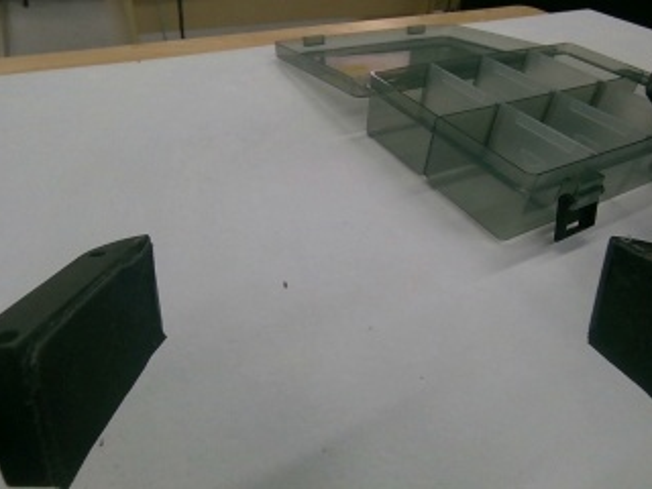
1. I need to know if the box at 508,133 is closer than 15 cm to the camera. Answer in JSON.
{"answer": false}
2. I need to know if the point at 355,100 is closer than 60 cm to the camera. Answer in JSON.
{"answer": true}
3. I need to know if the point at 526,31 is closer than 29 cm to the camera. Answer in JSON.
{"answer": false}
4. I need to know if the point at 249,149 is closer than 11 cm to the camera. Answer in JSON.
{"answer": false}
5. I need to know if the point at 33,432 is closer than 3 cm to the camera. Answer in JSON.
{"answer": false}
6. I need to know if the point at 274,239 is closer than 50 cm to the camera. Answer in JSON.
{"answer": true}
